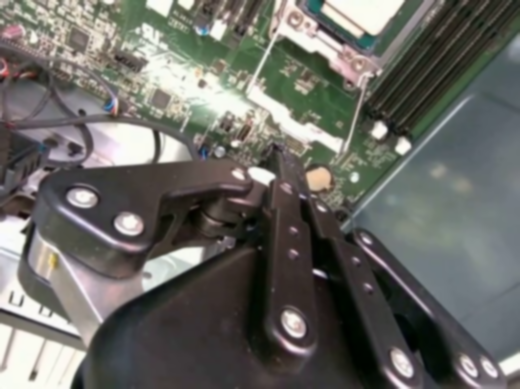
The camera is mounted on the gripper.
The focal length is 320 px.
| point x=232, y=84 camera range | 20.9cm |
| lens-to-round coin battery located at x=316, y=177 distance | 23.7cm |
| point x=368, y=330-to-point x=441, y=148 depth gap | 12.8cm |
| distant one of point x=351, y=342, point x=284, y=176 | Point x=284, y=176 |
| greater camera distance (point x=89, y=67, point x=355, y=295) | Point x=89, y=67 |
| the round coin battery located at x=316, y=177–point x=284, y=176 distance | 9.7cm |
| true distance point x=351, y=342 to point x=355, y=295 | 1.2cm |
